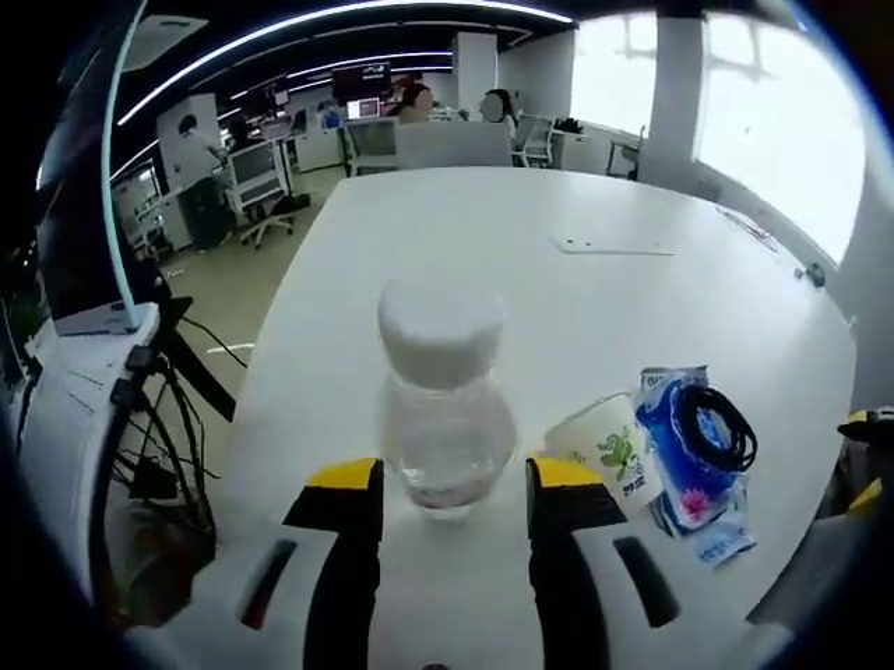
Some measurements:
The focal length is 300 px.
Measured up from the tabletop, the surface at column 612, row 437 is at 6.1 cm.
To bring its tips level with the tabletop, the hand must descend 9.8 cm.
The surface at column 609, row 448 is 5.8 cm above the tabletop.
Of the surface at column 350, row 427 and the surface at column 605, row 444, the surface at column 605, row 444 is higher.
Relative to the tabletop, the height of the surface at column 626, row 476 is 5.6 cm.
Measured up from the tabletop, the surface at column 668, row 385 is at 4.3 cm.
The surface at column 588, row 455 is 5.1 cm above the tabletop.
